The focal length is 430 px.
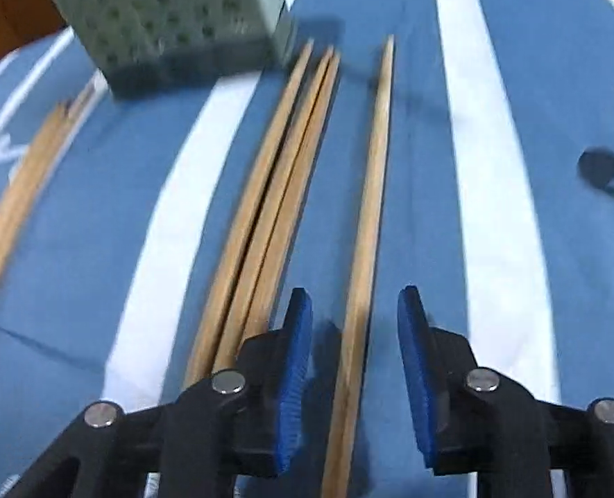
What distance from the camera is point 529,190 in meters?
0.146

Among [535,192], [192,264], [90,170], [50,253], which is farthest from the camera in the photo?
[90,170]

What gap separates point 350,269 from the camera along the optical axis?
149 mm

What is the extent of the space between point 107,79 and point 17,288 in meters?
0.145

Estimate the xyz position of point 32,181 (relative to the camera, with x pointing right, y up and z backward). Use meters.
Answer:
(-0.179, 0.037, -0.231)

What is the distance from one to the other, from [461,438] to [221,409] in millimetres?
45

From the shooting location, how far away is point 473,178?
156mm

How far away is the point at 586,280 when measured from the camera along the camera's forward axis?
122 millimetres

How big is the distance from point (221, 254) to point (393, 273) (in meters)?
0.067

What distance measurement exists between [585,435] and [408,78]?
7.14 inches

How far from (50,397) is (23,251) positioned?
0.094 metres

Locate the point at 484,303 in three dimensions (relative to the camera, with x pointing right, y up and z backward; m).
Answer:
(0.057, -0.019, -0.130)

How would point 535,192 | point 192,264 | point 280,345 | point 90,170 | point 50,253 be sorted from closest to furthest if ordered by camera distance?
point 280,345, point 535,192, point 192,264, point 50,253, point 90,170

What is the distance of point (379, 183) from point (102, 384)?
13.5cm

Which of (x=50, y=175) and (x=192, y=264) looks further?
(x=50, y=175)

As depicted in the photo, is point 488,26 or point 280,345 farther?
point 488,26

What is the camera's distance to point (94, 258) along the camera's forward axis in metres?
0.184

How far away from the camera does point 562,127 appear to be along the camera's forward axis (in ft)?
0.518

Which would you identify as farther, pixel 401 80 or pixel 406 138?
pixel 401 80

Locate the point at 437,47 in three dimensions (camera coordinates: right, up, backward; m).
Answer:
(0.070, 0.110, -0.206)

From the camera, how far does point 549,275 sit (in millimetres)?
128

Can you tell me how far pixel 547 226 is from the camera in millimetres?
137

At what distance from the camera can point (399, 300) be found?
0.387ft
